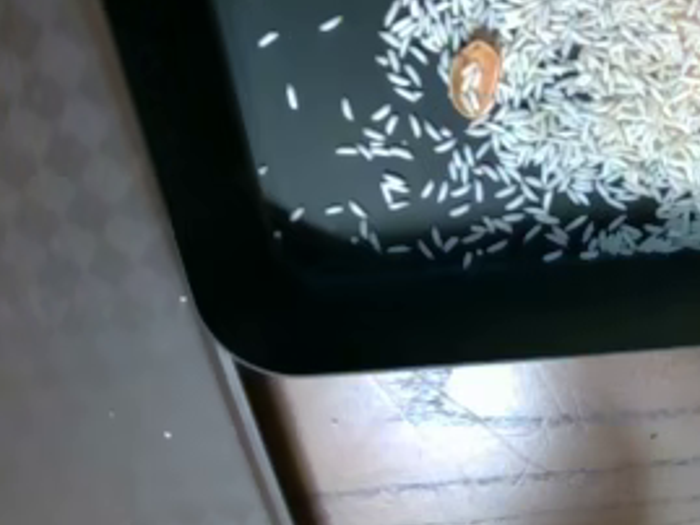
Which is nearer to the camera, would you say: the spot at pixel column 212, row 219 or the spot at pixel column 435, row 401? the spot at pixel column 212, row 219
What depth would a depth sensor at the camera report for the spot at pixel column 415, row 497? 297 millimetres
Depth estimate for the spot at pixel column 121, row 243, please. 272 millimetres
